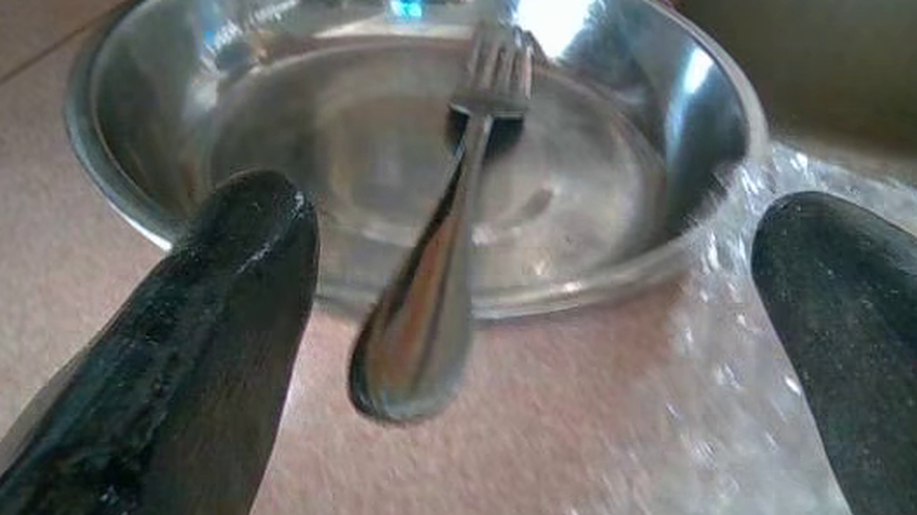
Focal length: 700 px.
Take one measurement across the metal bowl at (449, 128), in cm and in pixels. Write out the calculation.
True size ≈ 14.9 cm
Edge pixels: (70, 90), (745, 158)
Apparent size = √((745 − 70)² + (158 − 90)²) = 678 px
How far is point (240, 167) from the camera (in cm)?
18.2
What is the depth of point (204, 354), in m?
0.065
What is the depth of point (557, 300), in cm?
12.3
